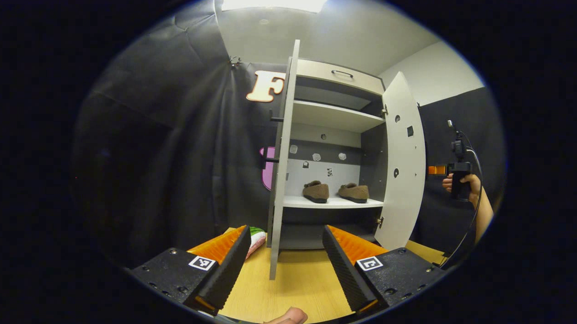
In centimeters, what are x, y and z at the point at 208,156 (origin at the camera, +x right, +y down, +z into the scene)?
(-41.7, -3.6, 68.6)

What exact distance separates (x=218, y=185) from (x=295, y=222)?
1.593 ft

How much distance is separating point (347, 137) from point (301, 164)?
0.330 metres

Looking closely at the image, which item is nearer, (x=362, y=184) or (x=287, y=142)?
(x=287, y=142)

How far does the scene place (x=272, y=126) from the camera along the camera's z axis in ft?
2.761

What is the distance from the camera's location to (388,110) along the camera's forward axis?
0.523 metres

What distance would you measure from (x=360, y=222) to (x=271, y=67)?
1.289m

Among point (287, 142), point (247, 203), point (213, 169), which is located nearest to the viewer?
point (287, 142)

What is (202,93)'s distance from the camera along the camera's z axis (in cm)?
55.6

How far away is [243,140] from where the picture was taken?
2.716 feet

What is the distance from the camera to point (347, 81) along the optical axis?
1.853ft

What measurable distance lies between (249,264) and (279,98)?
1.039 metres

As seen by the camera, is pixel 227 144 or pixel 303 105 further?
pixel 227 144

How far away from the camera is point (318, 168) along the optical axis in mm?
774

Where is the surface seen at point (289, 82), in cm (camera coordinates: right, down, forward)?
(0.3, -19.8, 27.7)

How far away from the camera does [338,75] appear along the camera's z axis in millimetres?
566

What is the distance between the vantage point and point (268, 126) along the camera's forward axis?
0.840 metres

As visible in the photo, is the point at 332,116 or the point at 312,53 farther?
the point at 312,53

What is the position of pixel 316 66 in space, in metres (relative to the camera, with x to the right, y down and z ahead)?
(0.137, -0.532, 0.563)

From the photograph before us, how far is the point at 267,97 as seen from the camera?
2.744ft

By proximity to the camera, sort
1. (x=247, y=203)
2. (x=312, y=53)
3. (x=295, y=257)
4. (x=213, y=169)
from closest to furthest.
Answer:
(x=295, y=257) < (x=213, y=169) < (x=247, y=203) < (x=312, y=53)

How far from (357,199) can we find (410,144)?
0.331m

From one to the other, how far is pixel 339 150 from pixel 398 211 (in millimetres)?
496
